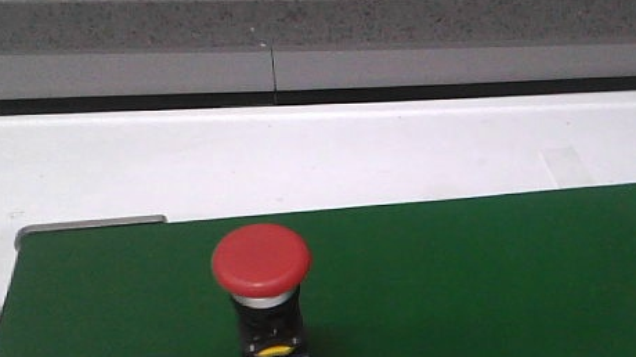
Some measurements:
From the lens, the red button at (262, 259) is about 26.9 centimetres away.
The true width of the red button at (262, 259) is 3.8 centimetres.
